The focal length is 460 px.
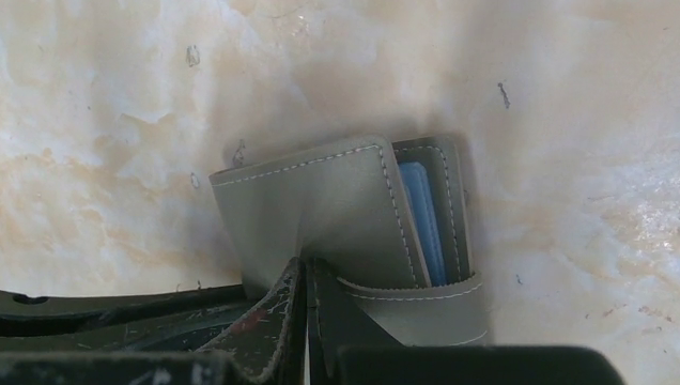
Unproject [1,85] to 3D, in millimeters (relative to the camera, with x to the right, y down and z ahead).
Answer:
(-158, -50, 209)

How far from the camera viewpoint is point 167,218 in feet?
0.627

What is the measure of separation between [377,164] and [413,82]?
27 mm

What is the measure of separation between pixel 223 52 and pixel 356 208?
72 mm

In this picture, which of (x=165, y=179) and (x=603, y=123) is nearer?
(x=603, y=123)

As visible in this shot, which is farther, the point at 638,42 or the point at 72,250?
the point at 72,250

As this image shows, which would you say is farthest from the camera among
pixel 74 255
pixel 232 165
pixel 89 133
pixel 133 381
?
pixel 74 255

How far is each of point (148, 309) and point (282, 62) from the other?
92 millimetres

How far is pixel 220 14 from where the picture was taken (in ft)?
0.502

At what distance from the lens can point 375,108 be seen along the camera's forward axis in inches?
5.58

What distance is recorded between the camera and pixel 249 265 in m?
0.162

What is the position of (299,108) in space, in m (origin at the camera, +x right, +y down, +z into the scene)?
(-0.013, -0.027, 0.152)

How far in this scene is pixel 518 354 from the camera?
3.4 cm

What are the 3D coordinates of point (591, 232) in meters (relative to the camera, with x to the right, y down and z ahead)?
(0.069, 0.011, 0.128)

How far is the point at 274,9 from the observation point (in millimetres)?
145

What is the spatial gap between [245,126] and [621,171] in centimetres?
11.5

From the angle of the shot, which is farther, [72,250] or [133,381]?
[72,250]

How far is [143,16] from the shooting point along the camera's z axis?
0.166 metres

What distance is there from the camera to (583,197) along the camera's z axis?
12.6cm

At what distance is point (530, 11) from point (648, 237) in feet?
0.218

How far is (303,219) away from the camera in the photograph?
145 mm

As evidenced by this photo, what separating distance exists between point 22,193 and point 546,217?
23.9 centimetres

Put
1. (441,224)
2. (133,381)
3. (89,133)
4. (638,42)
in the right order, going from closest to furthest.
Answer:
(133,381)
(638,42)
(441,224)
(89,133)
